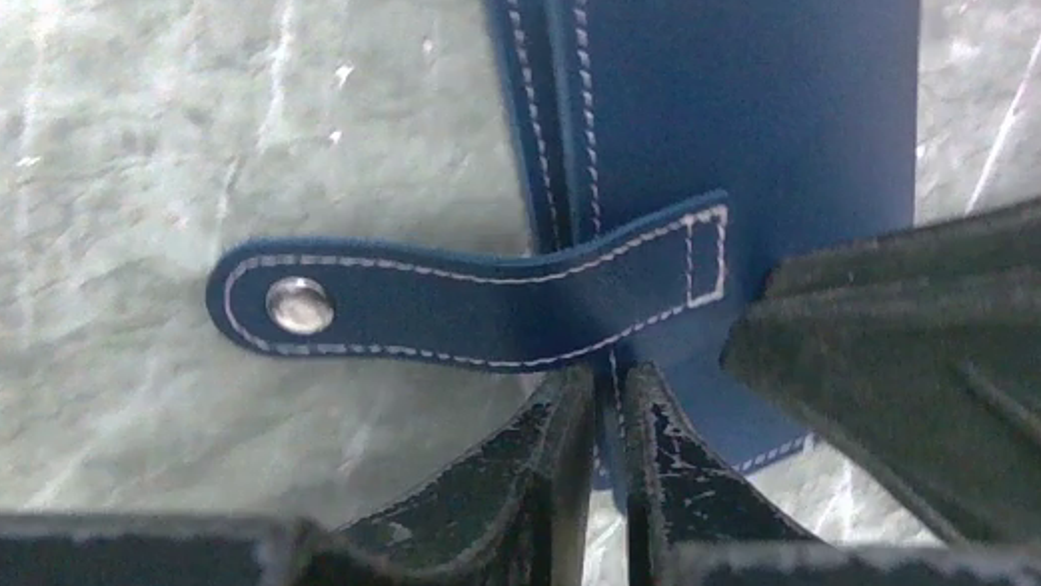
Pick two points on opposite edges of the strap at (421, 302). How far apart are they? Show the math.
Actual size ≈ 8.1 cm
Opposite edges: (216, 324), (725, 271)
Size in pixels = √((725 − 216)² + (324 − 271)²) = 512 px
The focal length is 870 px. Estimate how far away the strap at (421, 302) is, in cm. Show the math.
Depth = focal length × actual size / size in pixels = 870 × 8.1 / 512 = 13.8 cm
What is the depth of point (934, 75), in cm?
18.8
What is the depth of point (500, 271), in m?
0.134
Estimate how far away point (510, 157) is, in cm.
14.5
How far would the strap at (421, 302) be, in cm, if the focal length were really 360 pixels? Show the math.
Depth = focal length × actual size / size in pixels = 360 × 8.1 / 512 = 5.7 cm
